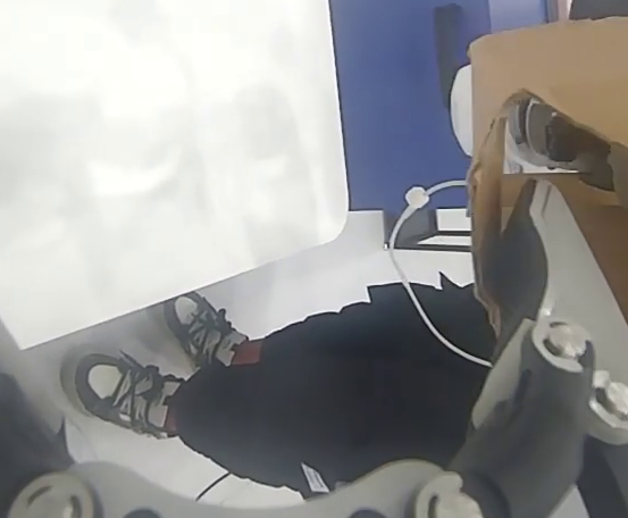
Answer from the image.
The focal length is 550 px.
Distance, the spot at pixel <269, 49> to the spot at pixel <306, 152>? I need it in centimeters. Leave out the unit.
12.4

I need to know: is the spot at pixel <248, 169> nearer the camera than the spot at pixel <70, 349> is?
Yes.

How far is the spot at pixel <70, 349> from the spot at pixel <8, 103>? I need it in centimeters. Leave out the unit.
88.0

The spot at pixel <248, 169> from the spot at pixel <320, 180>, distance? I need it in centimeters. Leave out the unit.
12.7

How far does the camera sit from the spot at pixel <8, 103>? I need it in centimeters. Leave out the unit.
33.6

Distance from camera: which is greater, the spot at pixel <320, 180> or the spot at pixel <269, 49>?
spot at pixel <320, 180>

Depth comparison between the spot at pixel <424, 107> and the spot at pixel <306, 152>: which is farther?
spot at pixel <424, 107>

